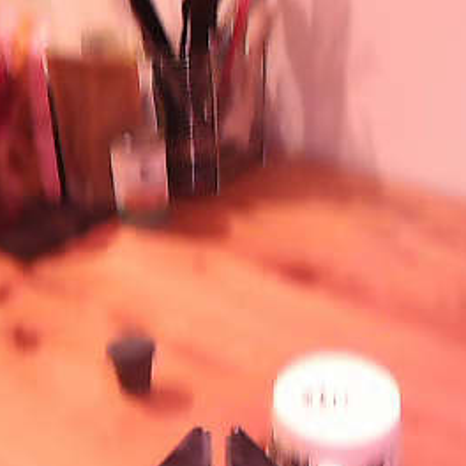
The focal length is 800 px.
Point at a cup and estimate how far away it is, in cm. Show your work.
Position in the image: (336, 405)
Opposite edges: (270, 445), (399, 445)
Span in pixels = 399 - 270 = 129 px
Real span ~ 7.0 cm
Distance from the camera = focal length * real span / span in pixels = 800 * 7.0 / 129 = 43.4 cm
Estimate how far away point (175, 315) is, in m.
0.671
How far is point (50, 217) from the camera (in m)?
0.828
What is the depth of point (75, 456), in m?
0.539
